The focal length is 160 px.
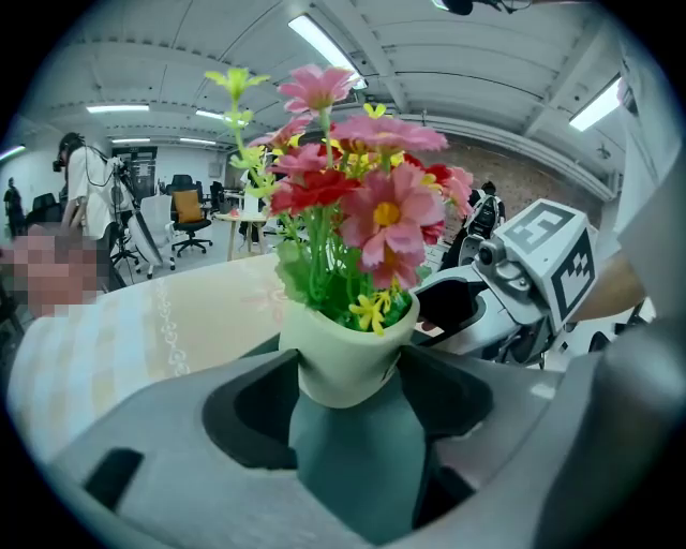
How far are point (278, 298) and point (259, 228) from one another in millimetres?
1430

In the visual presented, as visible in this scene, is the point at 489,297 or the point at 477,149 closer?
the point at 489,297

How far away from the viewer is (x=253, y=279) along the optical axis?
25.9 cm

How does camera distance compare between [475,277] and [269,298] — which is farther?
[269,298]

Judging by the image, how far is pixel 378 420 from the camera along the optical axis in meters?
0.104

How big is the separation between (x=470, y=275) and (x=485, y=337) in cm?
8.3

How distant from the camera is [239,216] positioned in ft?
3.838

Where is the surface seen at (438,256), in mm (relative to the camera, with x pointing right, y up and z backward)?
(1295, 213, -2135)

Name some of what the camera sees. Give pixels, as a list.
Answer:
- cream pot (345, 360)

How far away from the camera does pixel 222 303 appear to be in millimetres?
186

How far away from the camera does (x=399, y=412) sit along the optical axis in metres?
0.112

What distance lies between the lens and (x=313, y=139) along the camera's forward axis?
312.9 centimetres

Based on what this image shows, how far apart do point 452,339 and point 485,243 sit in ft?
0.319

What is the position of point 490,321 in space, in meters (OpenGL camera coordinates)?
(0.110, -0.038, -0.098)

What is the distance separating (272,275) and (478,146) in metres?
3.352

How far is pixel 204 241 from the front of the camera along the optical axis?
216.8 centimetres

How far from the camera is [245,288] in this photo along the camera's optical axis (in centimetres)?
22.9
